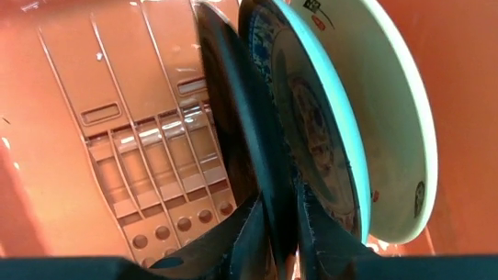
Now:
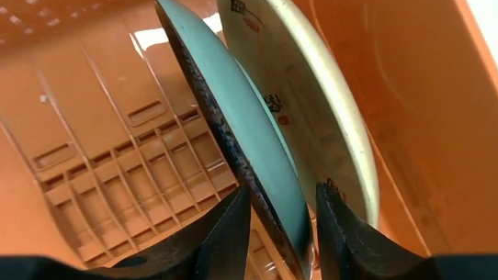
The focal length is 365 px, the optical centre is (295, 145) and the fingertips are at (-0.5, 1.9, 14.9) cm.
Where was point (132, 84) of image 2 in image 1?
[185, 56]
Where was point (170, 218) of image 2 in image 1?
[202, 188]
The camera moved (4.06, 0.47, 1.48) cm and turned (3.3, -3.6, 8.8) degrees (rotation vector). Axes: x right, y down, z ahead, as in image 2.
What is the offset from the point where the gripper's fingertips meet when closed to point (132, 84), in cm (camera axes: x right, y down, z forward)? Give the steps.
Same point in image 1: (185, 56)
Lens distortion: small
Without the rotation = (185, 56) rotated by (-3.3, 3.6, -8.8) degrees = (200, 95)
Disparity in x = 200 - 132 = 68 px
Pixels from centre = 200 - 295 = -95 px
Depth = (focal length · move right - pixels from centre · move ahead) / disparity = (365 · 4.06 - (-95) · 1.48) / 68 = (1481.9 - (-140.6)) / 68 = 1622.5 / 68 = 23.9 cm
Right of the camera = (x - centre x) · depth / focal length = (132 - 295) · 23.9 / 365 = -10.7 cm
Down from the camera = (y - centre y) · depth / focal length = (84 - 145) · 23.9 / 365 = -4.0 cm
Offset = (right, down, depth) - fingertips = (-10.7, -4.0, 23.9) - (-0.5, 1.9, 14.9) = (-10.2, -5.9, 9.0) cm
Would the fingertips close on that exact spot? no
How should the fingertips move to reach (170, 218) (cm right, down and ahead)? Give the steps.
Same point in image 1: (202, 188)
Lens distortion: small
Without the rotation = (202, 188) rotated by (-3.3, 3.6, -8.8) degrees = (234, 221)
Disparity in x = 234 - 170 = 64 px
Pixels from centre = 234 - 295 = -61 px
Depth = (focal length · move right - pixels from centre · move ahead) / disparity = (365 · 4.06 - (-61) · 1.48) / 64 = (1481.9 - (-90.28)) / 64 = 1572.18 / 64 = 24.6 cm
Right of the camera = (x - centre x) · depth / focal length = (170 - 295) · 24.6 / 365 = -8.4 cm
Down from the camera = (y - centre y) · depth / focal length = (218 - 145) · 24.6 / 365 = 4.9 cm
Offset = (right, down, depth) - fingertips = (-8.4, 4.9, 24.6) - (-0.5, 1.9, 14.9) = (-7.9, 3.0, 9.7) cm
Would the fingertips close on that exact spot? no
